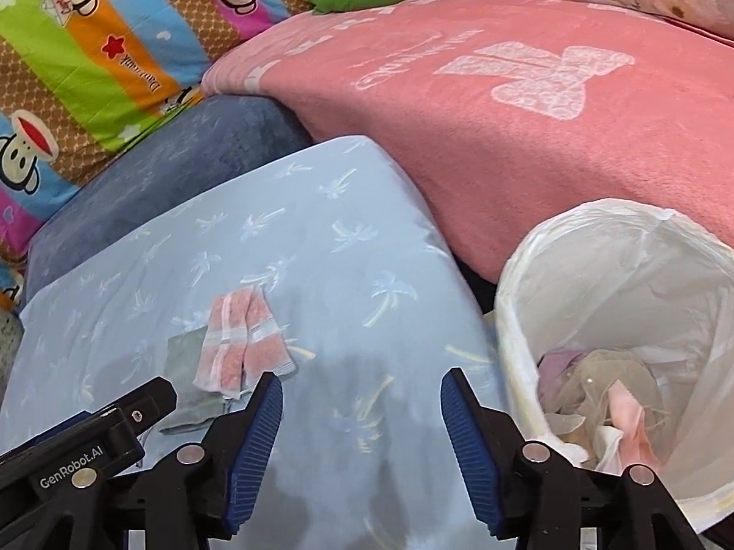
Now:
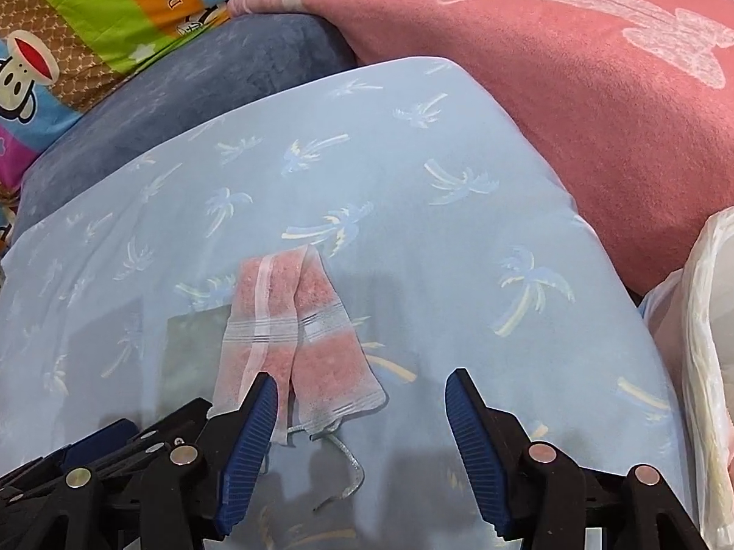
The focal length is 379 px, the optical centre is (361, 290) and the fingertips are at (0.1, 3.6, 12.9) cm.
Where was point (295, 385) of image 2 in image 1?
[245, 367]
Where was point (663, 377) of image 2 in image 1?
[483, 342]
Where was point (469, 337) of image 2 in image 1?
[348, 329]
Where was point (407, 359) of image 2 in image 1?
[311, 345]
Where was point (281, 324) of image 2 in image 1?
[237, 332]
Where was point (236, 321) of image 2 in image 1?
[210, 334]
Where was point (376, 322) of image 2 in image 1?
[294, 326]
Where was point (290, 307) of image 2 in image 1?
[242, 321]
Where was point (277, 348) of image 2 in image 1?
[235, 345]
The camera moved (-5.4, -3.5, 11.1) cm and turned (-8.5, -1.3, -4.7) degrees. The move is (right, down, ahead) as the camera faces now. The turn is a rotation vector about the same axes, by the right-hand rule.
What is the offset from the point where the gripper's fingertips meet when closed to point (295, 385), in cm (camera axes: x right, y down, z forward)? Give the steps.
Same point in image 1: (245, 367)
Lens distortion: small
With the camera's turn undone = (245, 367) rotated by (8.5, 1.3, 4.7) degrees = (253, 300)
Parallax in y = 300 − 385 = -85 px
Pixels from centre = 300 − 290 = 10 px
Depth = (focal length × move down − pixels from centre × move ahead) ÷ parallax = (379 × (-3.5) − 10 × 11.1) ÷ (-85) = (-1326.5 − 111) ÷ (-85) = -1437.5 ÷ (-85) = 16.9 cm
Right of the camera ≈ -3.0 cm
Down from the camera ≈ 4.4 cm
Offset = (right, down, depth) − fingertips = (-3.0, 4.4, 16.9) − (0.1, 3.6, 12.9) = (-3.1, 0.8, 4.0) cm
Between the fingers? no
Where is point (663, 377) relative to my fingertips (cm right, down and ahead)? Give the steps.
Same point in image 1: (483, 342)
Lens distortion: too large to triangulate
Depth by eye ≈ 13.0 cm
Right of the camera ≈ 14.0 cm
Down from the camera ≈ 4.0 cm
Offset = (right, down, depth) − fingertips = (14.0, 4.0, 13.0) − (0.1, 3.6, 12.9) = (13.9, 0.4, 0.1) cm
Between the fingers? no
